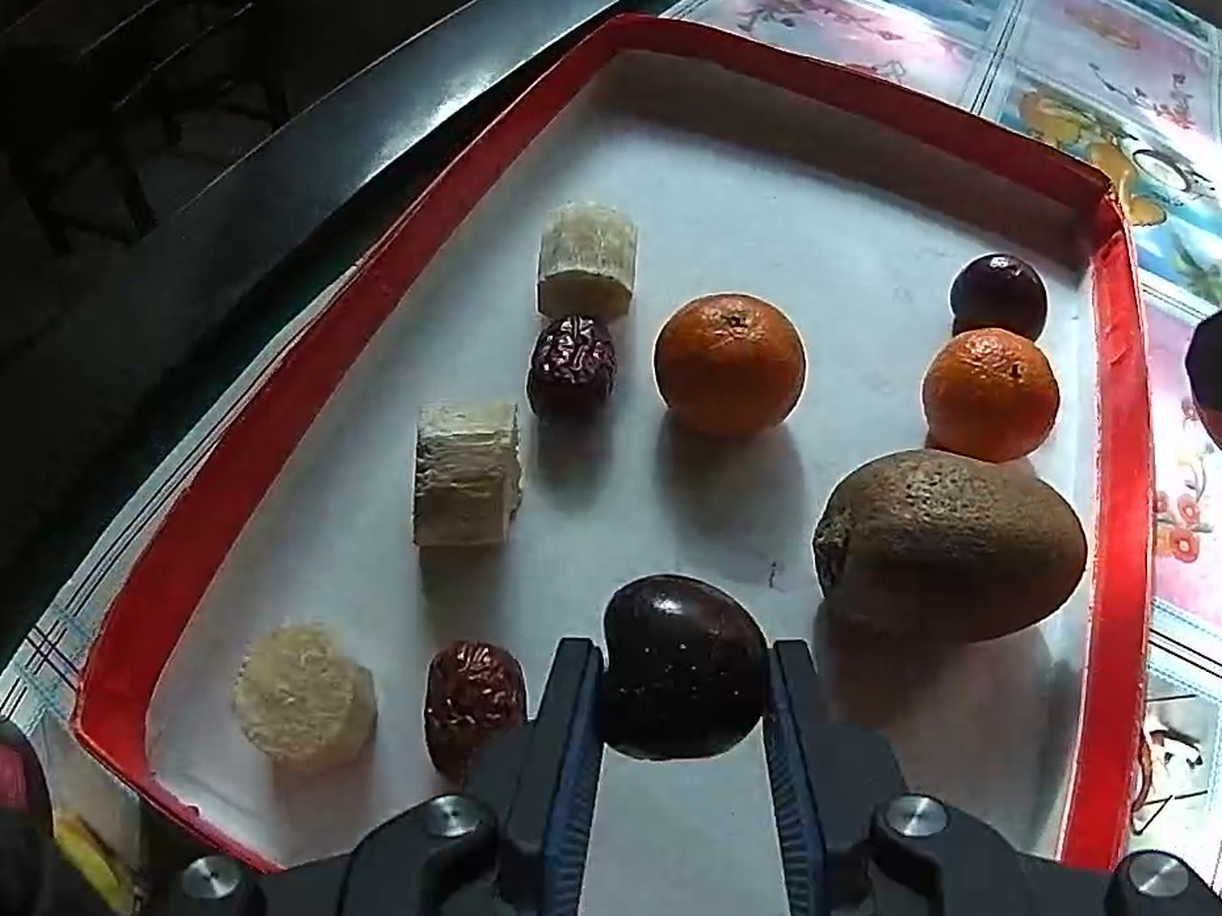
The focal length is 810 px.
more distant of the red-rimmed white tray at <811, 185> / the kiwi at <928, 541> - the red-rimmed white tray
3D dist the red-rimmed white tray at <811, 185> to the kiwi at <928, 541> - 6.3in
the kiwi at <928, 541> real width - 1.4in
